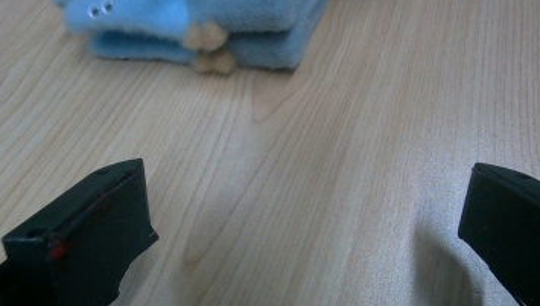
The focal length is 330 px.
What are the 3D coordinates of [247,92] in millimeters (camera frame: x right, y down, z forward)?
(-9, -25, 139)

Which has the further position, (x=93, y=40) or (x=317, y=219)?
(x=93, y=40)

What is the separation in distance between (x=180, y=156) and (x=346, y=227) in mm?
66

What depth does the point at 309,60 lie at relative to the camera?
14.6 cm

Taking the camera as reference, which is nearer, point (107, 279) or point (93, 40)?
point (107, 279)

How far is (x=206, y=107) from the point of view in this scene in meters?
0.137

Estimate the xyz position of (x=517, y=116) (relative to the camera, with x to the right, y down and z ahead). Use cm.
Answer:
(9.1, -1.3, 11.9)

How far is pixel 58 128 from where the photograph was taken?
0.455 feet

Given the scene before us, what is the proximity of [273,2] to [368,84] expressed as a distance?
50 millimetres

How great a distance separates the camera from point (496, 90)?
127mm

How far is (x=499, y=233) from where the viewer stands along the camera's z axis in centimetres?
7.4

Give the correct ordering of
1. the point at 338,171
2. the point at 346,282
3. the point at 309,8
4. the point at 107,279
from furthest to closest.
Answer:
the point at 309,8 → the point at 338,171 → the point at 346,282 → the point at 107,279

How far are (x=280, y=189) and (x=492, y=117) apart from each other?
0.271 feet

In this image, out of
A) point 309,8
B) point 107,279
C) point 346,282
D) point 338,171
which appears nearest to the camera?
point 107,279

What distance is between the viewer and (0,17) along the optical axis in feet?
0.617

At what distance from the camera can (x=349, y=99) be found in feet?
0.431

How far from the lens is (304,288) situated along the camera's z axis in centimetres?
9.5

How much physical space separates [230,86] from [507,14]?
0.130 m

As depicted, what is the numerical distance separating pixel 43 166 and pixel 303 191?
0.102 meters

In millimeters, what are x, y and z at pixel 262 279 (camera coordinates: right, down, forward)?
(-2, 38, 98)

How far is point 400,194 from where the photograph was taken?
108 mm

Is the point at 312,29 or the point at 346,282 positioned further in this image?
the point at 312,29

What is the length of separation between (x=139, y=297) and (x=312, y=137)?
0.078 m
